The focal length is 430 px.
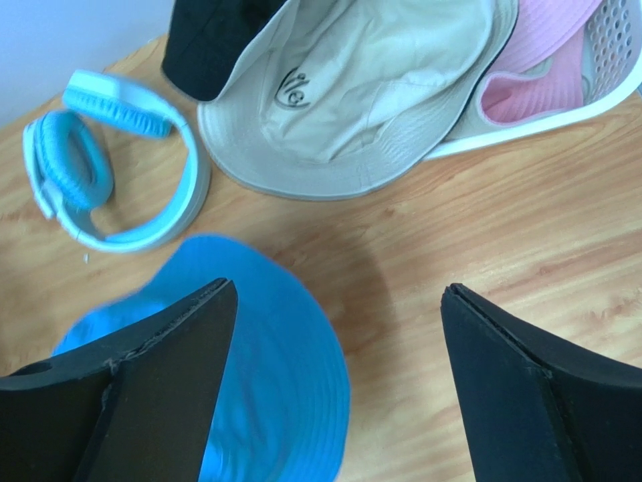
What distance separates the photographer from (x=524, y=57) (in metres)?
0.366

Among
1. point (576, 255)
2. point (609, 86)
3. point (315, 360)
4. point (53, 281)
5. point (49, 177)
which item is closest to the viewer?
point (315, 360)

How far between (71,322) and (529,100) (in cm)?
57.6

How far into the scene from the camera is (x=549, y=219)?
0.408 metres

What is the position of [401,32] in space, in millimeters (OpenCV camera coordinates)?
(69, -178, 364)

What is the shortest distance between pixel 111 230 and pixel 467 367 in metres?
0.530

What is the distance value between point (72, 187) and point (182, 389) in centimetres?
45.7

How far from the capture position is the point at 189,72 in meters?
0.378

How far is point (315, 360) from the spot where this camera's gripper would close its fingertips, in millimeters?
180

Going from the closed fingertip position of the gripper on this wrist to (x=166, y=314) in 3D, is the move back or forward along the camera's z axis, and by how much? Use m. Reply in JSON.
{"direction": "back", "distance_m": 0.038}

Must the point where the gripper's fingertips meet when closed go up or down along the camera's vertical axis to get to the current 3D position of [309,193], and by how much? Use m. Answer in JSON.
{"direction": "up", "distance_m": 0.056}

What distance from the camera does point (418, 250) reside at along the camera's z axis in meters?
0.440

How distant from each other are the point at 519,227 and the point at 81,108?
46.9 centimetres

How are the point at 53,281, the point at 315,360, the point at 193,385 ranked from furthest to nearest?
the point at 53,281 > the point at 315,360 > the point at 193,385

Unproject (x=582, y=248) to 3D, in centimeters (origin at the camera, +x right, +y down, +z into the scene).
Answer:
(24.7, 0.7, 39.7)

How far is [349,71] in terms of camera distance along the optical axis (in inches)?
15.40

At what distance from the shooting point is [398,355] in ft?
1.423

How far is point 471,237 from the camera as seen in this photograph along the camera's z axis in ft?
1.400

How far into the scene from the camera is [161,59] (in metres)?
0.559

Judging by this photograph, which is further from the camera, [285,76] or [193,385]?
[285,76]

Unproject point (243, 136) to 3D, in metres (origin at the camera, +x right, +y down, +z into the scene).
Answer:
(-0.069, -0.094, 0.390)

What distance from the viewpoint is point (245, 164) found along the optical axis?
377mm

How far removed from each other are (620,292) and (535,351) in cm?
38.1

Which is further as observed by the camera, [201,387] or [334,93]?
[334,93]

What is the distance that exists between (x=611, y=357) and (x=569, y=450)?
395 millimetres

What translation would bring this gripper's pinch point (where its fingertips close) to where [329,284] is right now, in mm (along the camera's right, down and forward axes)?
(4, 29, 313)

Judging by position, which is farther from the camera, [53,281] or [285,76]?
[53,281]
